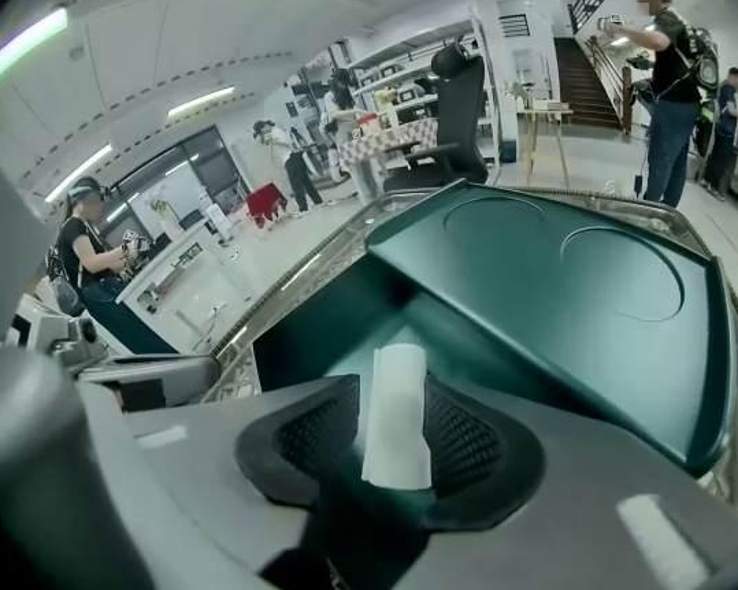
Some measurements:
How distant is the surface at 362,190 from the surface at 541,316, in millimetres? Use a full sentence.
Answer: Measured point to point, the surface at 541,316 and the surface at 362,190 are 2370 millimetres apart.
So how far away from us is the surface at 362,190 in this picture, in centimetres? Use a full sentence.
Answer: The z-distance from the camera to the surface at 362,190 is 214.0 centimetres.
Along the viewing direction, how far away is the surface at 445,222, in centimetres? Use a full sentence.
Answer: The depth of the surface at 445,222 is 16.4 centimetres.
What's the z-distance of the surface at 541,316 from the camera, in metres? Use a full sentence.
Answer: The surface at 541,316 is at a depth of 0.081 metres.
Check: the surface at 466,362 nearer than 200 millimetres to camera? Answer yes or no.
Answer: Yes
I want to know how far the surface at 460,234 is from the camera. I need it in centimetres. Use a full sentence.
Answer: From the viewpoint of this photo, the surface at 460,234 is 14.5 centimetres away.
